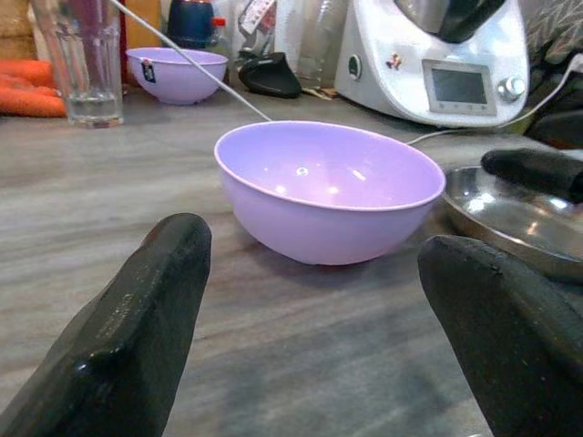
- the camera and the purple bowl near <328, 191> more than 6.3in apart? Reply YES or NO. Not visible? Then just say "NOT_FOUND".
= YES
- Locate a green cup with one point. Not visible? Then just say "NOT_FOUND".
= NOT_FOUND
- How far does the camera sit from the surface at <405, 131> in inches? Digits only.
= 21.4
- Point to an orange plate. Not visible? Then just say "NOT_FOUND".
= NOT_FOUND
